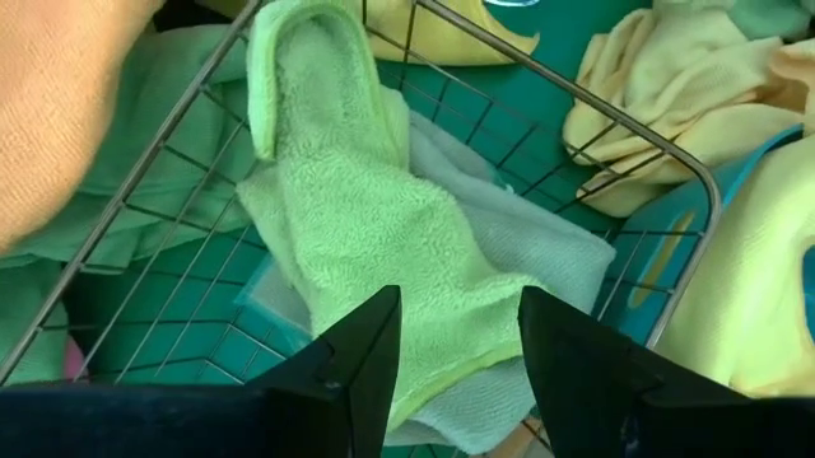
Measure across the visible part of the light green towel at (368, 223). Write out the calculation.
True size ≈ 15.8 cm
Edges: (249, 47), (470, 373)
Size in the image = √((470 - 249)² + (373 - 47)²) = 394 px
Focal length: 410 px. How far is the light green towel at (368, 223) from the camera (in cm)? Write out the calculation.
Distance from the camera = focal length × true size / size in the image = 410 × 15.8 / 394 = 16.4 cm
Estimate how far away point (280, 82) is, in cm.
16.0
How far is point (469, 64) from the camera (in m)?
0.295
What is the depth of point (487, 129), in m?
0.299
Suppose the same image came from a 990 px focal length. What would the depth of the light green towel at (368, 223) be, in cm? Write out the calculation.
Distance from the camera = focal length × true size / size in the image = 990 × 15.8 / 394 = 39.7 cm
